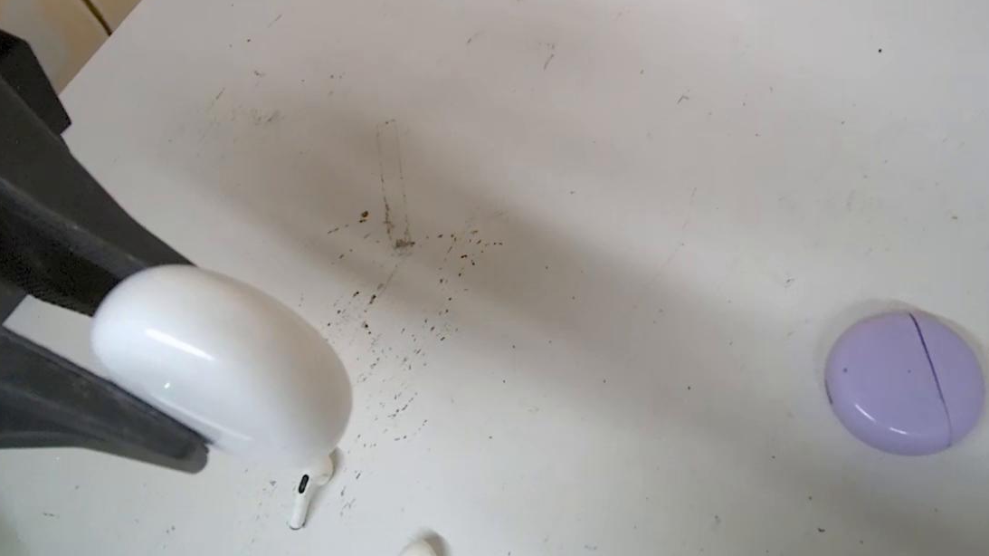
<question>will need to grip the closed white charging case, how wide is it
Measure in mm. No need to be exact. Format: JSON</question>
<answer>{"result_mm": 27}</answer>
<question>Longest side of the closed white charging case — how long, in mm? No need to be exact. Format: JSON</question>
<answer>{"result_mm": 48}</answer>
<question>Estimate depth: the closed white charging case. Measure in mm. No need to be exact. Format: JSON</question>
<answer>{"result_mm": 107}</answer>
